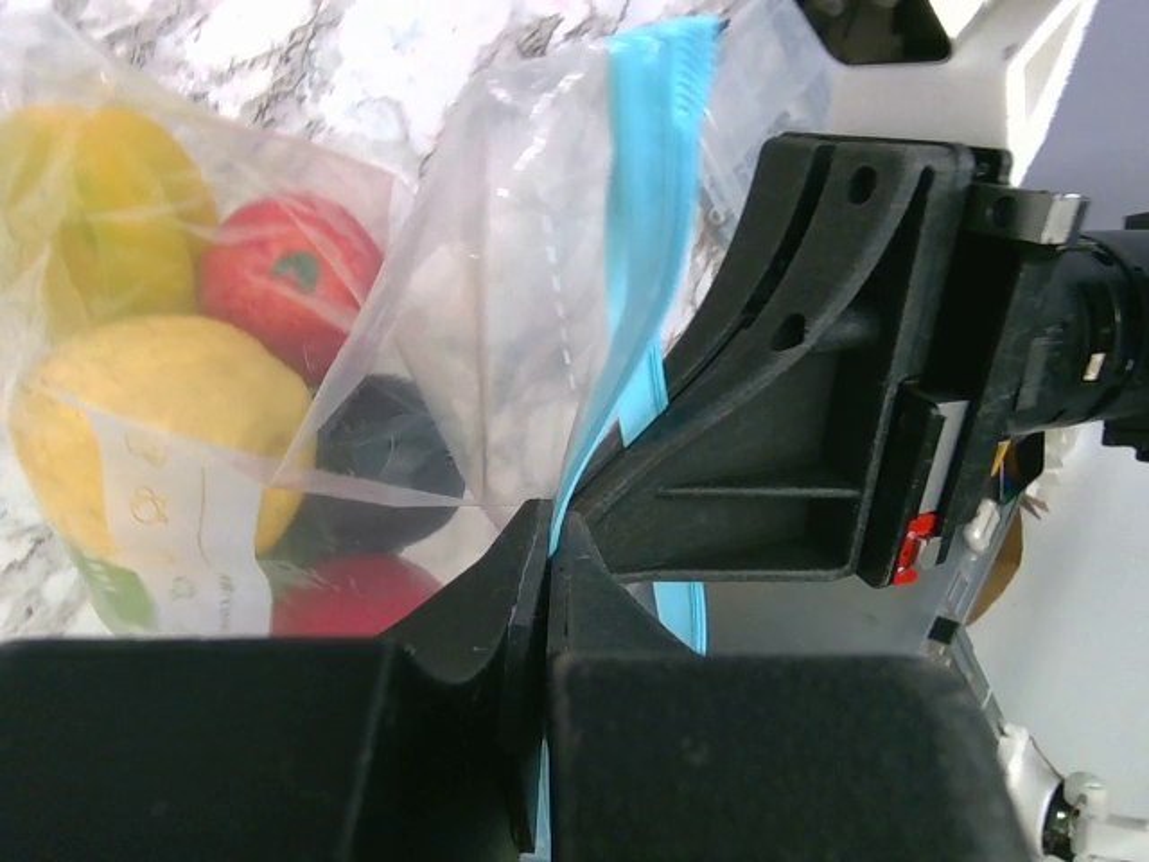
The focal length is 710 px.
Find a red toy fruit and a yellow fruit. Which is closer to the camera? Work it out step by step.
Red toy fruit: at (289, 268), depth ≈ 30.3 cm
Yellow fruit: at (110, 216), depth ≈ 27.1 cm
Compare the depths: 27.1 < 30.3
Closer: yellow fruit
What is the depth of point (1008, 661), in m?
2.505
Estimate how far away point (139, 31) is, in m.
0.280
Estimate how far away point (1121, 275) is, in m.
0.179
